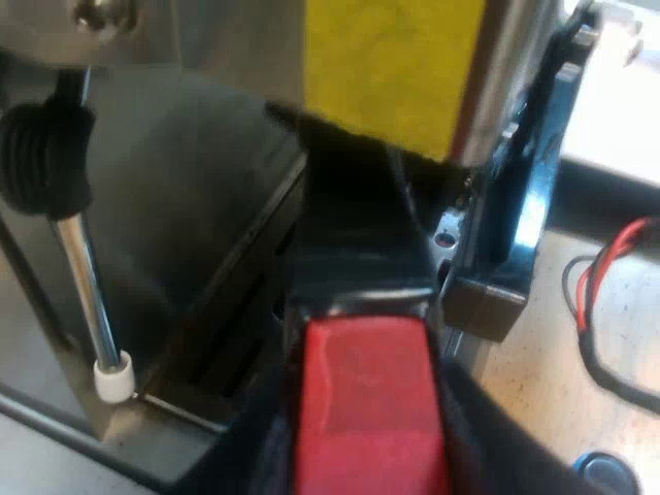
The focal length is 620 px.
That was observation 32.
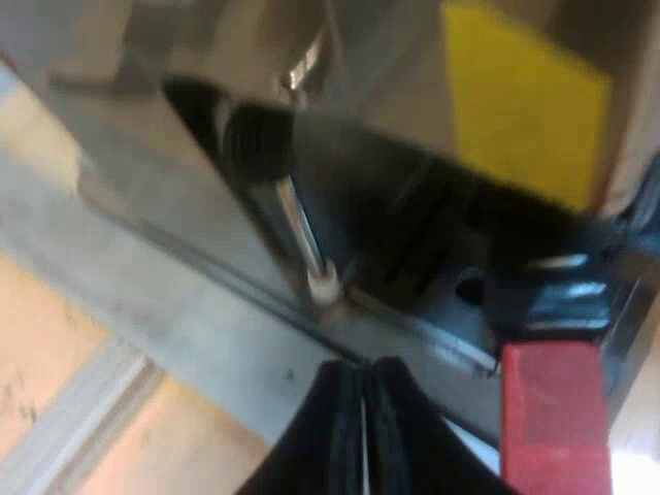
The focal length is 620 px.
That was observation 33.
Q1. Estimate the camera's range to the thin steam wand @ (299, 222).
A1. 22.6 cm

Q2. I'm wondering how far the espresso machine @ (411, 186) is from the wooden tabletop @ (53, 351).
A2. 22.9 cm

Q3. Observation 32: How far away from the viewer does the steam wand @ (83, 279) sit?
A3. 18.6 cm

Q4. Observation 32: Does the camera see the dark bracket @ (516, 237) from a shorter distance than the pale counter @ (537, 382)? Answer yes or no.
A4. Yes

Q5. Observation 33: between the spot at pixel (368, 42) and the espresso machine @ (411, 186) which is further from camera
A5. The espresso machine @ (411, 186)

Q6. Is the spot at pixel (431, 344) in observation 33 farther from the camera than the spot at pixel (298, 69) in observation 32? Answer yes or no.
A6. Yes

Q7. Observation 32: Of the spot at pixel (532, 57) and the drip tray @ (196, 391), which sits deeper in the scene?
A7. The drip tray @ (196, 391)

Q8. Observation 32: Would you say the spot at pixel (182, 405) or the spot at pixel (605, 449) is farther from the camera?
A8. The spot at pixel (605, 449)

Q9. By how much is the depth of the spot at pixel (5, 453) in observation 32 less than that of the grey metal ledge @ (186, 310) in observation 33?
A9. 7.3 cm

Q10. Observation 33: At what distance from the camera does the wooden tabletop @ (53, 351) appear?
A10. 36.8 cm

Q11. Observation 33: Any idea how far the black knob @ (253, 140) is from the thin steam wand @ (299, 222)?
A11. 5.1 cm

